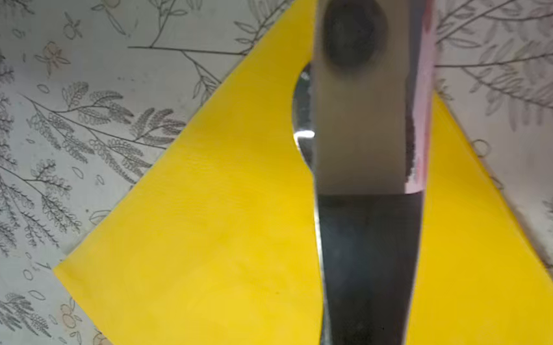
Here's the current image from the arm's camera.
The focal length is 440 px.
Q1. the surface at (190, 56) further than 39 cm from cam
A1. No.

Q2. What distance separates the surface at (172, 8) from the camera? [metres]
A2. Close to 0.192 m.

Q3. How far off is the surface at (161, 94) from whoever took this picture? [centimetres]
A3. Roughly 20.2 cm from the viewpoint.

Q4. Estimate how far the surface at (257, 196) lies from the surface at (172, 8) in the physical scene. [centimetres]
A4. It comes to 7.4 cm.

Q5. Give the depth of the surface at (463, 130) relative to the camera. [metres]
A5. The surface at (463, 130) sits about 0.143 m away.

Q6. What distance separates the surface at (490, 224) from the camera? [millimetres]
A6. Roughly 141 mm from the viewpoint.

